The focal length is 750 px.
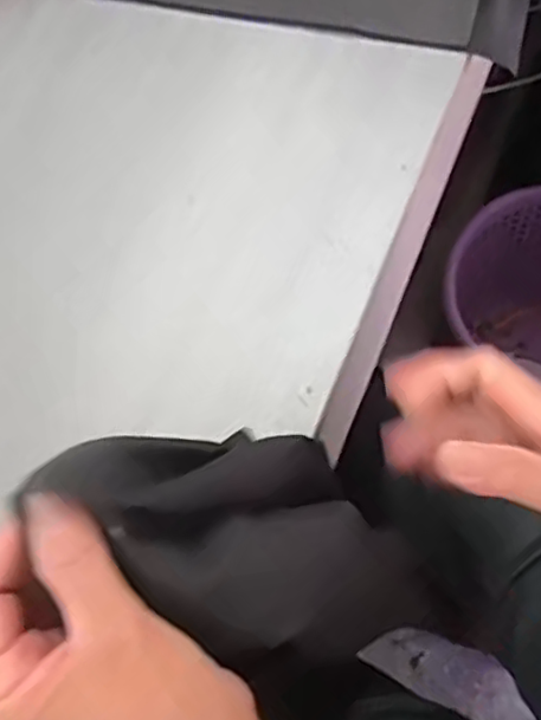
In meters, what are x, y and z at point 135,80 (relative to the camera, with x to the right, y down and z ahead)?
(-0.086, -0.179, 0.523)

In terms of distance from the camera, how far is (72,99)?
52.5 centimetres

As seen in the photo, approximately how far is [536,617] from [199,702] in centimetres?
28.2

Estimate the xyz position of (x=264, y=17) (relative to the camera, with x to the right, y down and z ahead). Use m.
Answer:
(-0.002, -0.218, 0.512)

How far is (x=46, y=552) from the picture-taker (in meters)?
0.251

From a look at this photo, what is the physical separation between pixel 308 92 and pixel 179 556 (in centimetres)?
33.6

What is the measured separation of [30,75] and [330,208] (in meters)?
0.224

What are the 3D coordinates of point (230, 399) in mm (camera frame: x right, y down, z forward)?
(-22, 23, 420)

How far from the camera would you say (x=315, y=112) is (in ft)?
1.613

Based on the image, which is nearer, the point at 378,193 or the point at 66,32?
the point at 378,193

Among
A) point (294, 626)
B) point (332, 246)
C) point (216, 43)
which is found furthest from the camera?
point (216, 43)

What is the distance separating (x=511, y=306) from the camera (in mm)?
1137

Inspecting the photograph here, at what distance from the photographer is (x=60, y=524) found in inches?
10.08

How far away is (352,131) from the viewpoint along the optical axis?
1.581 feet

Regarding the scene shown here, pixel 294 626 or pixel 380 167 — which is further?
pixel 380 167

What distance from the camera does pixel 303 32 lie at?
0.505 metres

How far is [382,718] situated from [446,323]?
0.501 m

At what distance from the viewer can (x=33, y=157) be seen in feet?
1.682

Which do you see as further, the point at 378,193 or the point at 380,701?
the point at 380,701

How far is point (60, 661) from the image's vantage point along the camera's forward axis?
246 millimetres

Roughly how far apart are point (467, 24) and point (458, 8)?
0.015 m

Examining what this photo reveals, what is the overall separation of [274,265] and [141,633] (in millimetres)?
260

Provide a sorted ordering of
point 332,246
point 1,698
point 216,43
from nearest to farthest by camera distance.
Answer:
point 1,698
point 332,246
point 216,43
